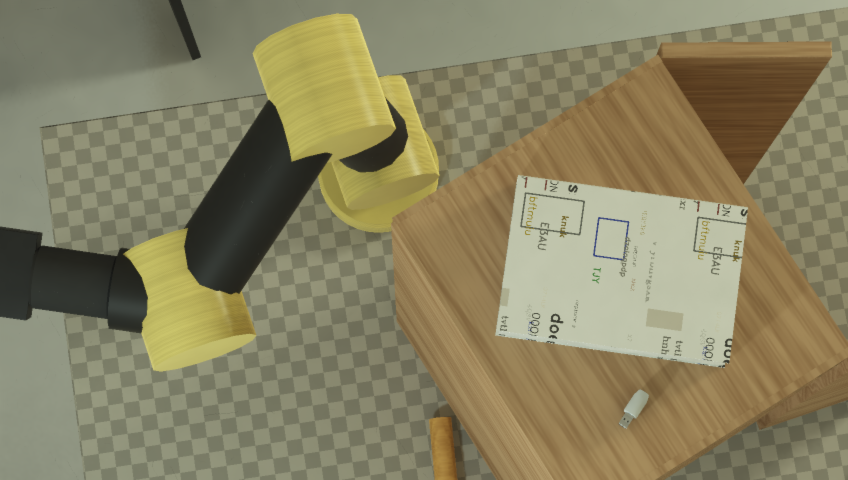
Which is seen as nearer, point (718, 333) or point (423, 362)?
point (718, 333)

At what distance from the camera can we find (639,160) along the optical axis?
2018mm

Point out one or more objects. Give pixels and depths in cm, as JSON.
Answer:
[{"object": "plug", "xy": [634, 408], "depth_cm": 196.7}]

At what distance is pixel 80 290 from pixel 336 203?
0.452 meters

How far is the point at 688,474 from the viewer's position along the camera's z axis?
2.566m

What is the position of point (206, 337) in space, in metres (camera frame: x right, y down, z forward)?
(-0.205, 0.092, 2.179)

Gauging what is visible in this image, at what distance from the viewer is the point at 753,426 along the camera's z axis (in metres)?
2.576

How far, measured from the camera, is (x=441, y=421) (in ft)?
8.368

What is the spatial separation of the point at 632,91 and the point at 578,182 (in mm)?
95

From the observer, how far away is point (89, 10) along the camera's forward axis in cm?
346.7

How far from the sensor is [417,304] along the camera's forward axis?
2.224 meters

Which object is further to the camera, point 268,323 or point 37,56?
point 37,56

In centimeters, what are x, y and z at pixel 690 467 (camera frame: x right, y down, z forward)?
(29.7, 25.3, 256.8)

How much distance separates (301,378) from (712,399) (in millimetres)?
715

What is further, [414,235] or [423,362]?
[423,362]

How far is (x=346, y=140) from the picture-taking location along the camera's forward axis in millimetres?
2149

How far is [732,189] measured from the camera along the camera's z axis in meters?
2.014

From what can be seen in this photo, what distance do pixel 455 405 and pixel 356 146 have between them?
0.425 meters
